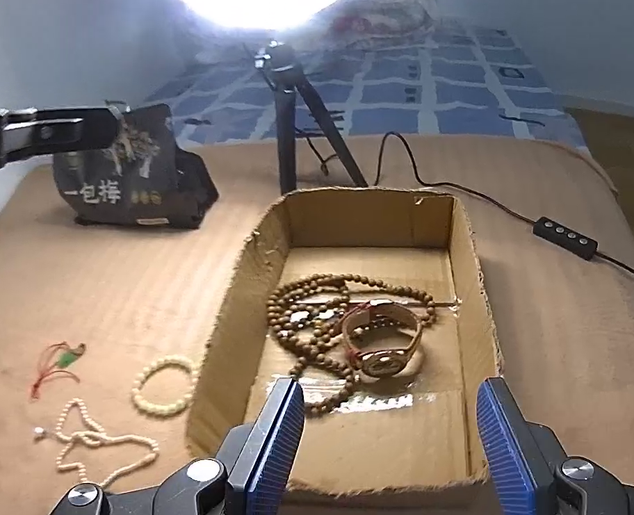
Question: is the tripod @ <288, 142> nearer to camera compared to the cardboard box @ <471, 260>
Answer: no

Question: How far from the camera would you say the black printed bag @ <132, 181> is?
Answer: approximately 47.9 centimeters

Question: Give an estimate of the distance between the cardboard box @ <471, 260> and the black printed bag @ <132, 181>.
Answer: approximately 39.4 centimeters

